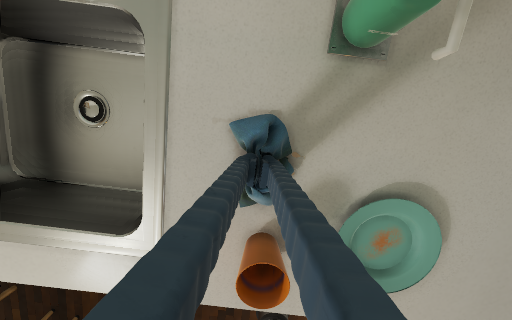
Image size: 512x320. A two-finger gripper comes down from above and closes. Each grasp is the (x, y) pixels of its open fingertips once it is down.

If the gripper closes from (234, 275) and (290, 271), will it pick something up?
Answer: Yes

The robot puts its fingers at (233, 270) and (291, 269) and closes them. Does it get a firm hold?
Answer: Yes

